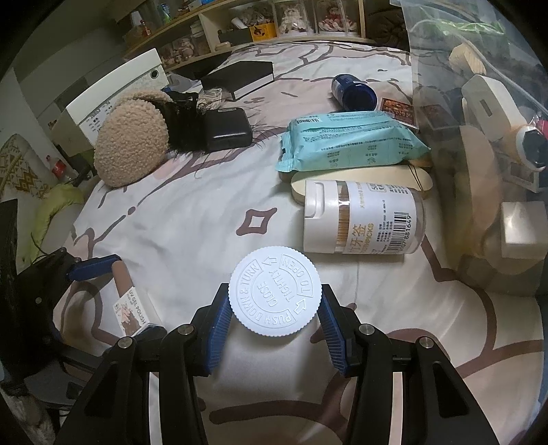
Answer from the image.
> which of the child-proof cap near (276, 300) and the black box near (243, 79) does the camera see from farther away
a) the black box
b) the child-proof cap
a
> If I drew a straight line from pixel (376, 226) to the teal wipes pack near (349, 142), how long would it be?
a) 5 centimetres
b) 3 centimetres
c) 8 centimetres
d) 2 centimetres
c
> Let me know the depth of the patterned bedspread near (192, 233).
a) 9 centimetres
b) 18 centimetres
b
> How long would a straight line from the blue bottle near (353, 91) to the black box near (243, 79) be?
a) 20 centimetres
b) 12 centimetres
a
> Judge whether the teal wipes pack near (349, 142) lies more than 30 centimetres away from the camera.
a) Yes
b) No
b
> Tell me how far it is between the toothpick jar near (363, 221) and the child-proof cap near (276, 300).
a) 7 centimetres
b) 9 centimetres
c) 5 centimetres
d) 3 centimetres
a
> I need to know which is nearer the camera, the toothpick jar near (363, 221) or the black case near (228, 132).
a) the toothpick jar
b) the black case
a
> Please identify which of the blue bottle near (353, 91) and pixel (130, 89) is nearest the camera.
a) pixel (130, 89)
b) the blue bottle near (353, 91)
b
